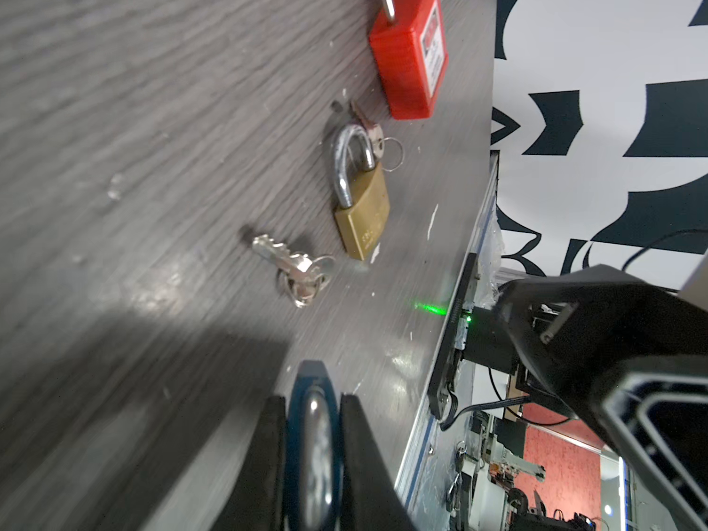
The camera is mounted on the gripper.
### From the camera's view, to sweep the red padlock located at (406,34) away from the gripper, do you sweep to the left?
no

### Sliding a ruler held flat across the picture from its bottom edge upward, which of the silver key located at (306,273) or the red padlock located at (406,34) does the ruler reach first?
the silver key

